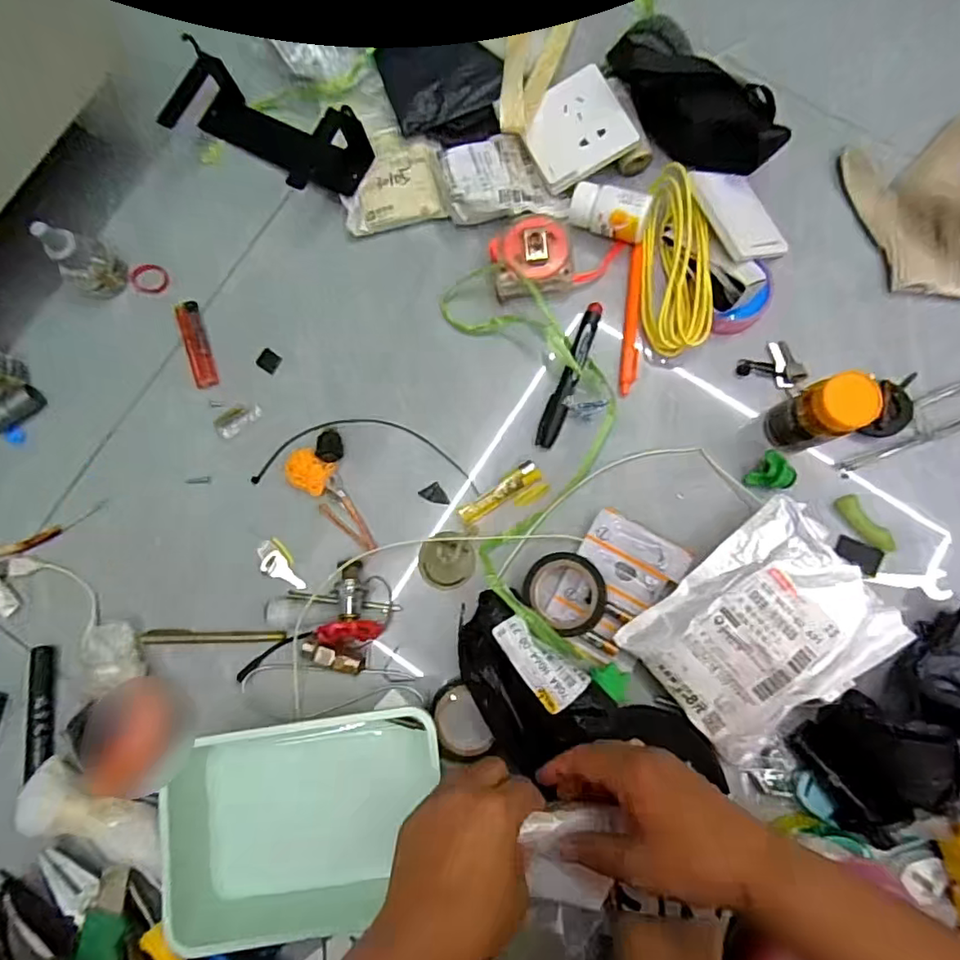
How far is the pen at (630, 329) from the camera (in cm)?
49.6
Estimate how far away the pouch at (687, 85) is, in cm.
49.3
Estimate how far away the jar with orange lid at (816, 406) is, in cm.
43.8
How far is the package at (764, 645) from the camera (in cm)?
44.1
